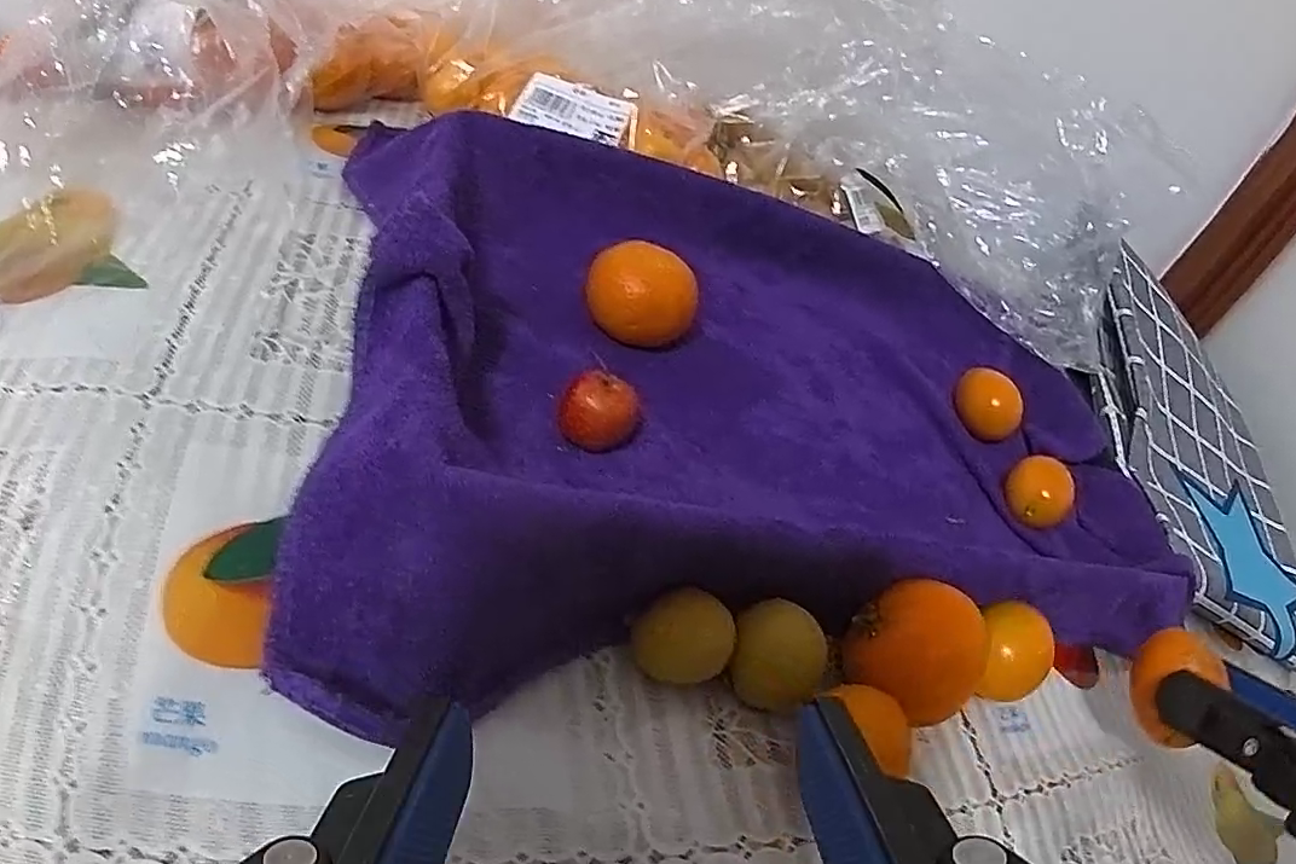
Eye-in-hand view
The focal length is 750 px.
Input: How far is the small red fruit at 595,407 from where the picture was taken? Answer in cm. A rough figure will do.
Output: around 21 centimeters
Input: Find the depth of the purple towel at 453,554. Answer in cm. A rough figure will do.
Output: around 15 centimeters
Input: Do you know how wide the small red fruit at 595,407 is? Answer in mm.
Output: around 24 millimeters
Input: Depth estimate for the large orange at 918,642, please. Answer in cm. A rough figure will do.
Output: around 18 centimeters
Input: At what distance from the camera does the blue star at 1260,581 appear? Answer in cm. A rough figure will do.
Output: around 36 centimeters
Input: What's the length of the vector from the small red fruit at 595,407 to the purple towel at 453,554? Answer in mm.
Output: around 77 millimeters
